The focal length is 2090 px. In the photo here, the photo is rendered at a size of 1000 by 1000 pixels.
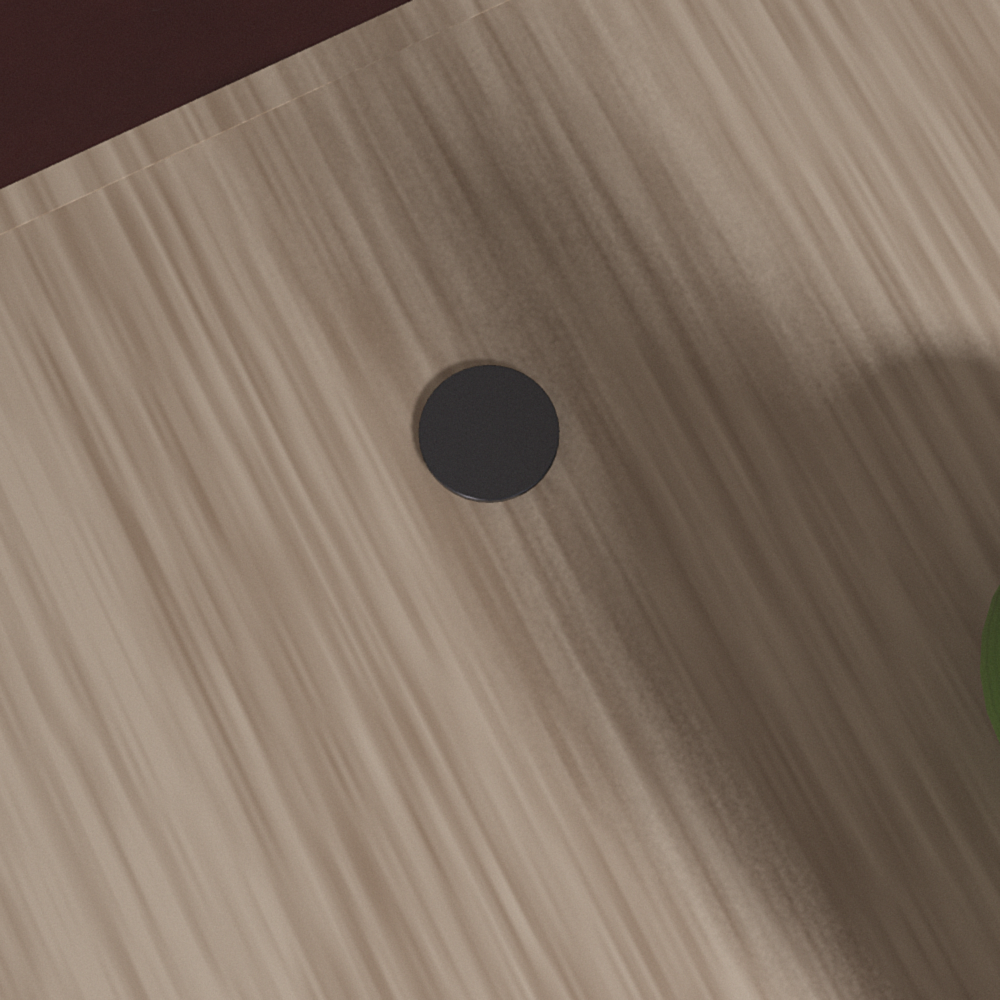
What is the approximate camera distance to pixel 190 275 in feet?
1.259

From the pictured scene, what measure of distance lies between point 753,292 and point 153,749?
135 mm

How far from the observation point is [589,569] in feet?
1.216

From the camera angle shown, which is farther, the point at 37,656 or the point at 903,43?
the point at 903,43

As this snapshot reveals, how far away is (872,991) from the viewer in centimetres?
35.3

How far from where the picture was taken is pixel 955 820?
36.0 centimetres

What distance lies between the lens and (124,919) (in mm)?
356

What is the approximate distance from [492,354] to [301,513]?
45mm

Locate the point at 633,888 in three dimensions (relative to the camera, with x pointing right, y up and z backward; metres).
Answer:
(0.023, -0.066, -0.357)

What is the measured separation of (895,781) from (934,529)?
4.6 centimetres

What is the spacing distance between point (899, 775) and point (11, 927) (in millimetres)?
154

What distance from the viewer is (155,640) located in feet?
1.205

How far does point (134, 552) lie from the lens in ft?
1.217

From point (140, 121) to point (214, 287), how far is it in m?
0.732

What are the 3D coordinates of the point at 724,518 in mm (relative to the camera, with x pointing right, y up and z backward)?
(40, -3, -373)

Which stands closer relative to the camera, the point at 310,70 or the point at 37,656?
the point at 37,656

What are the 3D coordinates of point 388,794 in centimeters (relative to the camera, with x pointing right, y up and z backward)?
(-1.9, -5.1, -36.1)

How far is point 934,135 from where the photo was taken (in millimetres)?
391

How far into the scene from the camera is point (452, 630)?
368 mm

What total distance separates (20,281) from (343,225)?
6.0cm
